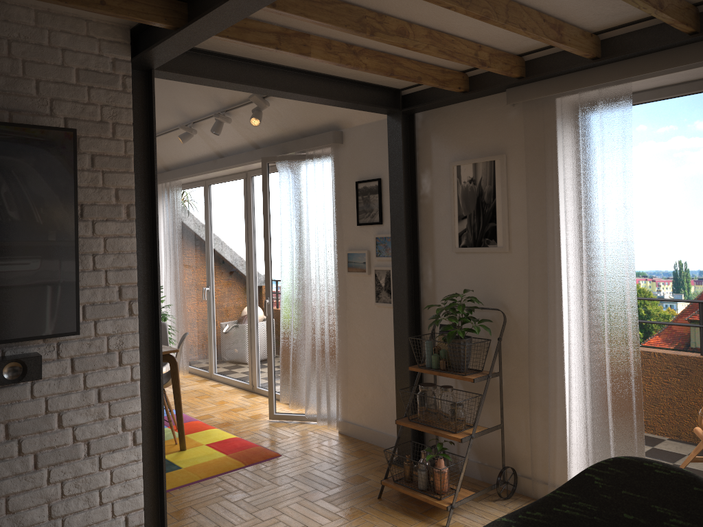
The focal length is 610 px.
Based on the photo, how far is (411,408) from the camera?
407 centimetres

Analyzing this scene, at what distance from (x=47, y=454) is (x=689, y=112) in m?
3.34

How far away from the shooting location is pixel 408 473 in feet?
11.2

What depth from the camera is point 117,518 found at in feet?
8.61

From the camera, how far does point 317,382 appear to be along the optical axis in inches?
191

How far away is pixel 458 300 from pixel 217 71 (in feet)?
6.59

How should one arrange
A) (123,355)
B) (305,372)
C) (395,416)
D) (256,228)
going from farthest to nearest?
(256,228) → (305,372) → (395,416) → (123,355)

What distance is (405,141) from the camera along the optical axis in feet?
13.5

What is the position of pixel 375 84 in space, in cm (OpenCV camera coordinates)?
(15, -97, 385)

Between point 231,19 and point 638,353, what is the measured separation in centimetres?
243

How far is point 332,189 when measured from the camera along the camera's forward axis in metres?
4.75

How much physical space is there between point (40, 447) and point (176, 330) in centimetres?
453

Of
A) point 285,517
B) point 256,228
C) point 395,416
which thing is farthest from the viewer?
point 256,228

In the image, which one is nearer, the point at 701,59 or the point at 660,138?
the point at 701,59

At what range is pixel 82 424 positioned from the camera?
2540mm

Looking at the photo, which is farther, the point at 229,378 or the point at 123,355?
the point at 229,378

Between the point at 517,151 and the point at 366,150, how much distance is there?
4.27ft

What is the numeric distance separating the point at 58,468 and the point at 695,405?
2.98m

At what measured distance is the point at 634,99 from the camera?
128 inches

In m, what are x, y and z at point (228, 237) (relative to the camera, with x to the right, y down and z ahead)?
(-1.32, -0.01, 6.54)

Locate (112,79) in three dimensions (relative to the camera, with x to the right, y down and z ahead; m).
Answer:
(-1.04, -0.69, 2.66)

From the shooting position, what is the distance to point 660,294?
3176 millimetres

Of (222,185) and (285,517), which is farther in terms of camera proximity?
(222,185)
